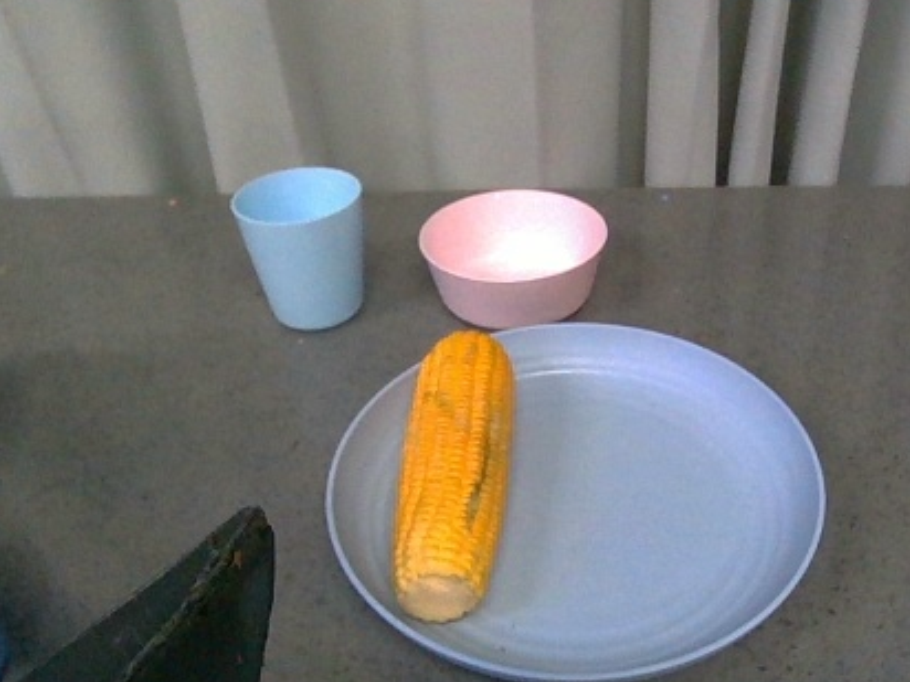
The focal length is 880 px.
As seen in the photo, which lies farther from the camera: the pink bowl or the pale blue cup? Answer in a sentence.
=> When the pink bowl and the pale blue cup are compared by camera distance, the farther is the pink bowl.
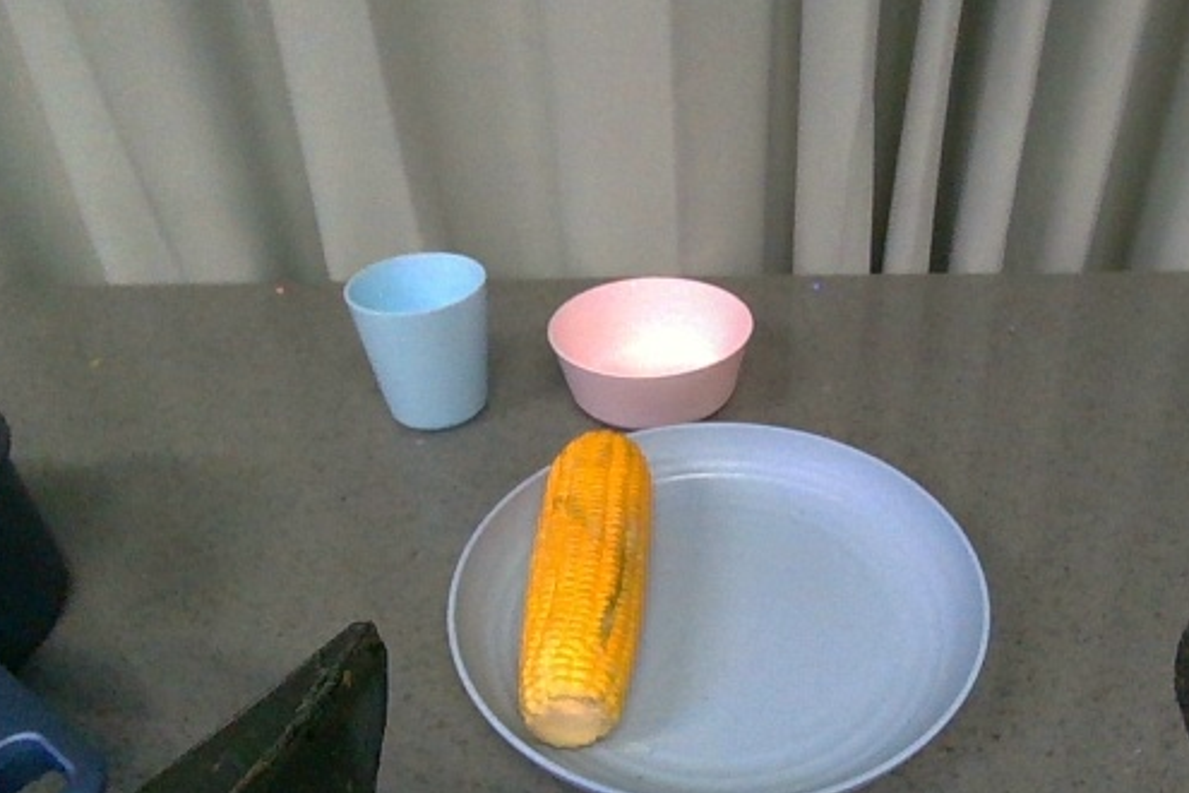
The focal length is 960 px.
As seen in the photo, which lies farther from the camera: the corn or the pink bowl? Answer in a sentence.
=> When the corn and the pink bowl are compared by camera distance, the farther is the pink bowl.
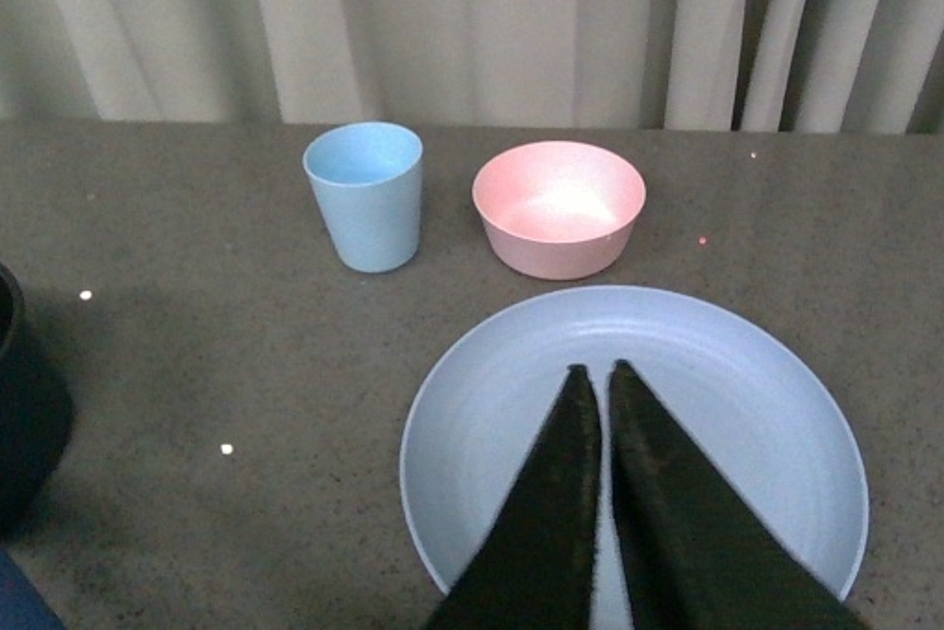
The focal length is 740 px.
As seen in the photo, which lies farther from the camera: the pink bowl or the plate? Answer in a sentence.
=> When the pink bowl and the plate are compared by camera distance, the farther is the pink bowl.
